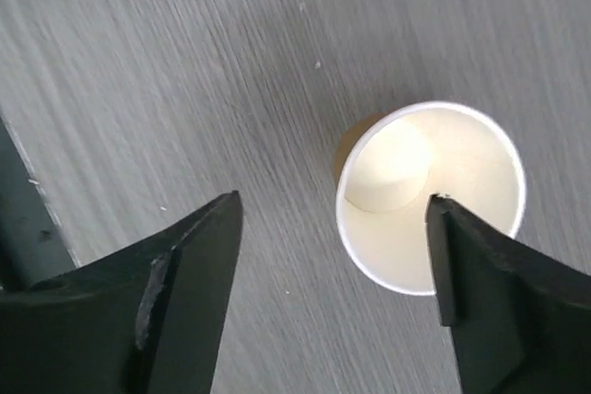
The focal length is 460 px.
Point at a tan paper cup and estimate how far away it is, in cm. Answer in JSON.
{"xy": [419, 151], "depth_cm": 29.5}
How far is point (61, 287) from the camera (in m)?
0.072
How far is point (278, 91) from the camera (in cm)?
27.4
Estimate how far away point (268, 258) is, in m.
0.290
